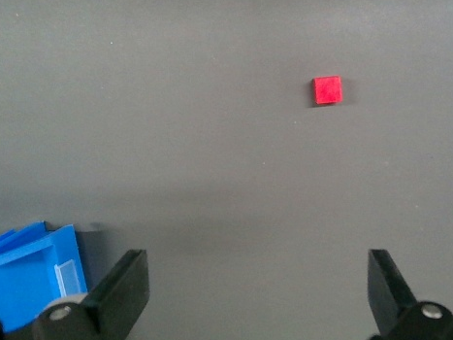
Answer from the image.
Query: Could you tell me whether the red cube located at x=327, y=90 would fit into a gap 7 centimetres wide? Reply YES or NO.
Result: YES.
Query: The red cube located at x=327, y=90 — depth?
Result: That's 54.7 centimetres.
